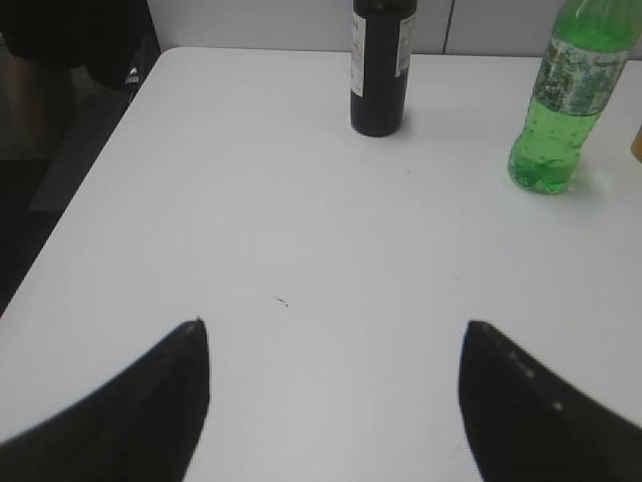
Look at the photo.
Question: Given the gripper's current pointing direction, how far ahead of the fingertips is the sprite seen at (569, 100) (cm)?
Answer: Roughly 29.8 centimeters.

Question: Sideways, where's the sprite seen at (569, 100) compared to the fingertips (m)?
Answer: 0.188 meters right.

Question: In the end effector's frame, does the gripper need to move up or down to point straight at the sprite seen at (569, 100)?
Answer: Up.

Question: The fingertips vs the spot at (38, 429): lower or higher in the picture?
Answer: Higher.

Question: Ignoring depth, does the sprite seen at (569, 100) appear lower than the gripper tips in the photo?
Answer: No.

